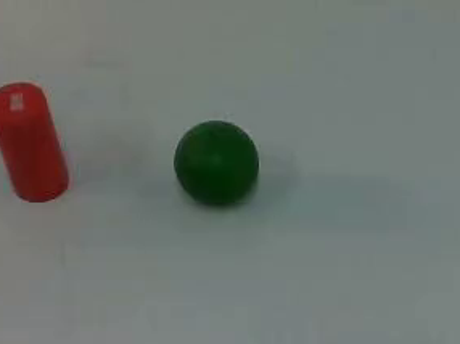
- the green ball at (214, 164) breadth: 4.2 centimeters.
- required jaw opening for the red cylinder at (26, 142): 2.9 centimeters.
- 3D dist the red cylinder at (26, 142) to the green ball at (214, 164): 9.2 centimeters.
